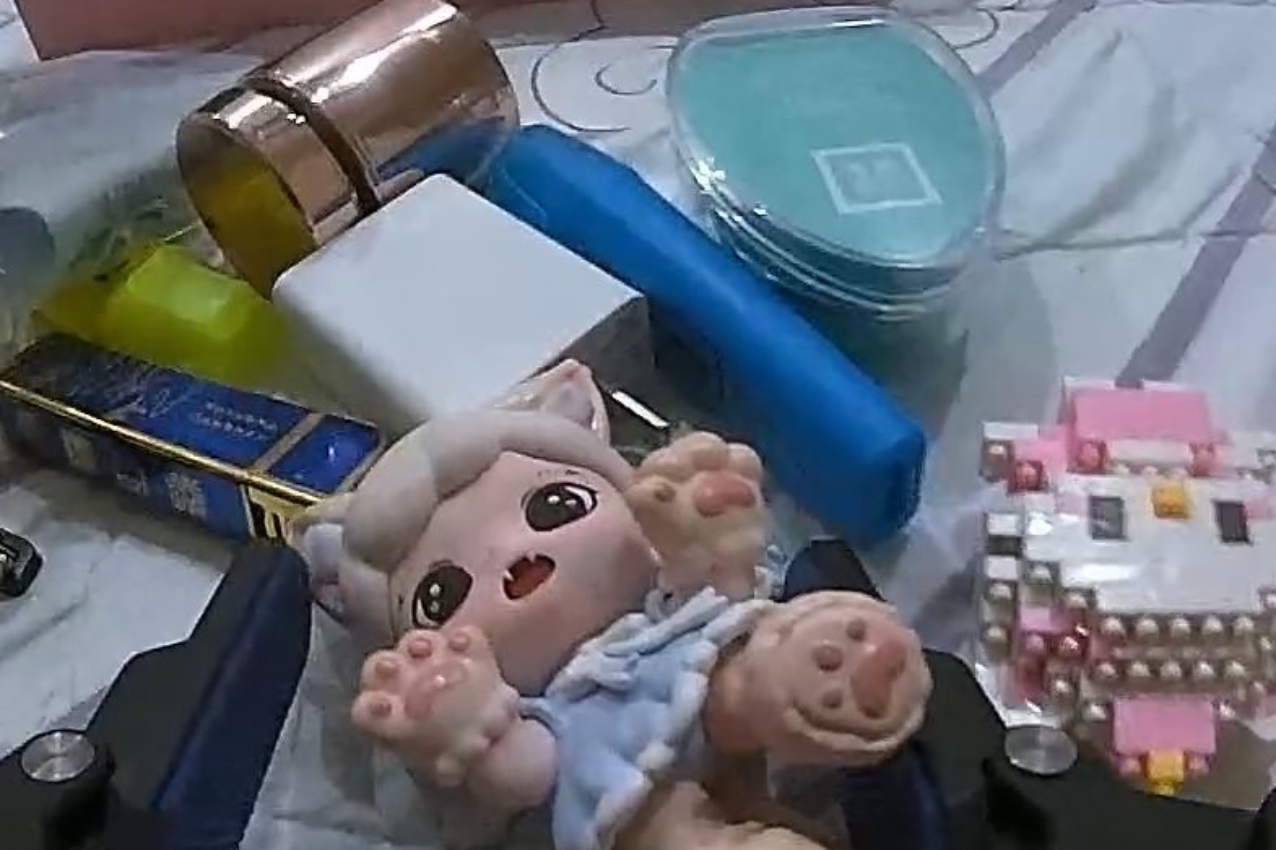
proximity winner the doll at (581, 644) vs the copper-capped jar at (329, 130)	doll
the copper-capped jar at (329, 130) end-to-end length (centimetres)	6.2
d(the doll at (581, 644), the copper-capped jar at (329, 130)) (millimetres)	108
